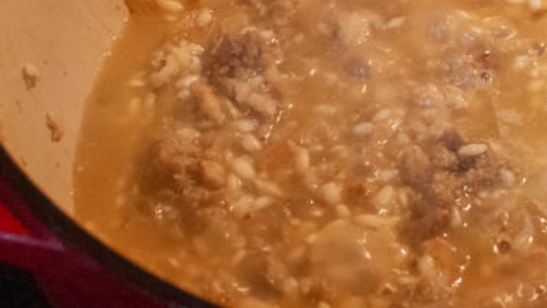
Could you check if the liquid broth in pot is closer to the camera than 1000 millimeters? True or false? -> True.
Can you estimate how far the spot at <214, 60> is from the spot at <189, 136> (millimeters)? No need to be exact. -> 26 millimeters.
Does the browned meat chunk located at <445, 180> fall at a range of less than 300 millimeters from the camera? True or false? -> False.
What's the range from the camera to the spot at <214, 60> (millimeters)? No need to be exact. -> 516 millimeters.
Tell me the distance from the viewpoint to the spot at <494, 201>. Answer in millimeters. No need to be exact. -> 478 millimeters.
